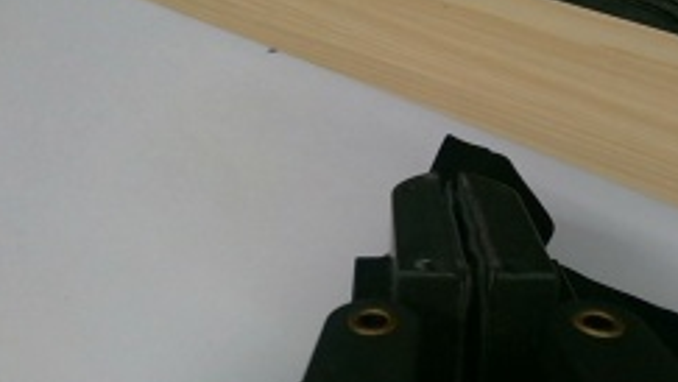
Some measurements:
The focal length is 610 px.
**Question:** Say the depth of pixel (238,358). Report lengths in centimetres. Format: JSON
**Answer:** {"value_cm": 19.6}

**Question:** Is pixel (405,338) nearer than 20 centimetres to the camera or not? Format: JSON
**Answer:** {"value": true}

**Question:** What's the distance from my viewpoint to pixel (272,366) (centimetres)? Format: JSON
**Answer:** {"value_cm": 19.3}

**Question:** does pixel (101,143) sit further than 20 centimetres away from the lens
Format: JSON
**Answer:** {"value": true}

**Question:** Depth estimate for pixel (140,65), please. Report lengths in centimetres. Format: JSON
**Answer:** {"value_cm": 27.8}

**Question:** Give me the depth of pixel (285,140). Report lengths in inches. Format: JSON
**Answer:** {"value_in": 9.4}

